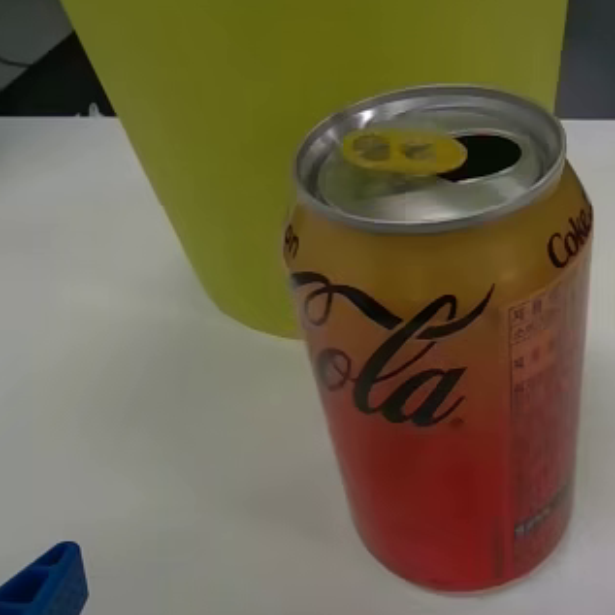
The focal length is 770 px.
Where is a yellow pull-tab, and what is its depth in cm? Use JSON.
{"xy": [394, 150], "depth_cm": 15.0}
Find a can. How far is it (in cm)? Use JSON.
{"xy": [447, 354], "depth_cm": 14.4}
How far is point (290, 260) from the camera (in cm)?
15.4
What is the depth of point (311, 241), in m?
0.146
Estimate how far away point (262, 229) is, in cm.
26.3
